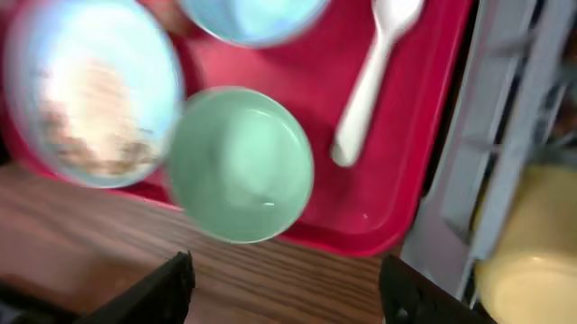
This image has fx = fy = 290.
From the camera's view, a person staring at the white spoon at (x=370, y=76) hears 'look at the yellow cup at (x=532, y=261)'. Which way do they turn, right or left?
right

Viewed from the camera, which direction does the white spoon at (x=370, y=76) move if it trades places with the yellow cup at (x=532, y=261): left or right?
right

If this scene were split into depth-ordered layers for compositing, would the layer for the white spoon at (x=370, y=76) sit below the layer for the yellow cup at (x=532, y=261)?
yes

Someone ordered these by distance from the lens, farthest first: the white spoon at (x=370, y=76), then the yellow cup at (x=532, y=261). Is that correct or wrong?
correct

